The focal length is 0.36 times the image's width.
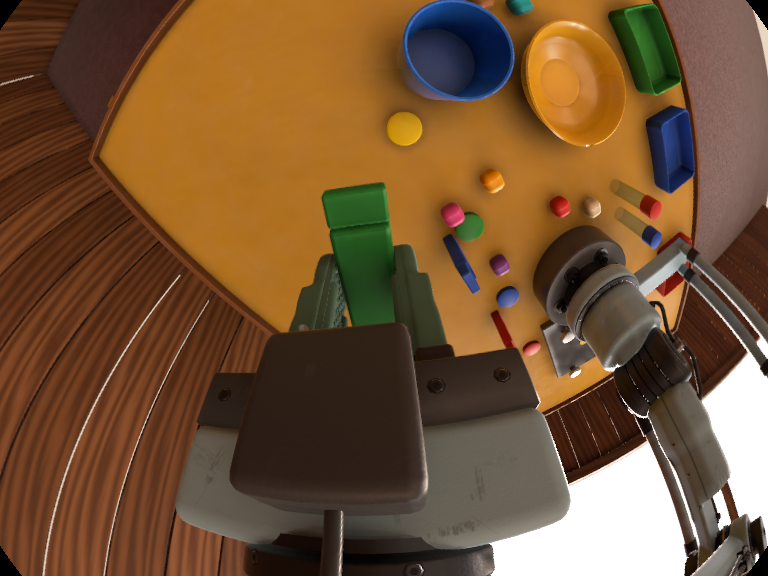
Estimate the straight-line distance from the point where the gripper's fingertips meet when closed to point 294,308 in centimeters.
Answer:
27.0

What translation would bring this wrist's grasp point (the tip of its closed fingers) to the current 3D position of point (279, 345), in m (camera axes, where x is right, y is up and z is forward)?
(-0.013, -0.022, -0.104)

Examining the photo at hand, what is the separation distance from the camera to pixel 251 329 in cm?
122.6

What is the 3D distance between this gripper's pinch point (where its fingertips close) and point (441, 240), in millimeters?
203

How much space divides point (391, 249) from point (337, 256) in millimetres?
27

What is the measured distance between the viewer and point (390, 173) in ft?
0.937

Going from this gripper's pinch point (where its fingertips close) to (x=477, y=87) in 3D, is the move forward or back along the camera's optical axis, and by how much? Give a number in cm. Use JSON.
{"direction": "forward", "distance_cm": 3.6}

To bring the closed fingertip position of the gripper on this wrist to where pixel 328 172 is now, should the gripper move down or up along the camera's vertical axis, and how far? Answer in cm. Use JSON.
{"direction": "up", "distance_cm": 11.5}

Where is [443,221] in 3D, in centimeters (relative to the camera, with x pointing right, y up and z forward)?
(7.1, 8.0, 32.2)

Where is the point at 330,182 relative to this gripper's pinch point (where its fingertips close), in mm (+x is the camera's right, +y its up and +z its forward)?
(-50, 106, 131)

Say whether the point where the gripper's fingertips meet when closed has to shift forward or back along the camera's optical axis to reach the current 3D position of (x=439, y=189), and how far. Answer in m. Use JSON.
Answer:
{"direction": "forward", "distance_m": 0.140}

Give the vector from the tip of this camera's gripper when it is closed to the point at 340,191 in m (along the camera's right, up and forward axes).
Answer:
(-0.011, 0.033, -0.038)

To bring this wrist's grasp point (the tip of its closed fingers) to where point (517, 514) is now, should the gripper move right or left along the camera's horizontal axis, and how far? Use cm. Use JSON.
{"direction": "right", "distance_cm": 3.5}

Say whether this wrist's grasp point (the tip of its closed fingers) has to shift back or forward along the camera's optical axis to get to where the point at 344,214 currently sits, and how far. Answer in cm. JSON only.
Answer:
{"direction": "back", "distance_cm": 3.3}

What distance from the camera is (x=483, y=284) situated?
0.382 metres

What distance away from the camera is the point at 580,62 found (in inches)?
7.21

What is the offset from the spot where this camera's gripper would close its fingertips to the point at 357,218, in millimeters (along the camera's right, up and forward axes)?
(-4, 22, -31)

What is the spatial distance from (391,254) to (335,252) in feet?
0.091

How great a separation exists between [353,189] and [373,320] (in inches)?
3.03

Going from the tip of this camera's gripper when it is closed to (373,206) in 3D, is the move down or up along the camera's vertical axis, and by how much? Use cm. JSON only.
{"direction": "up", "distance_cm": 2.7}
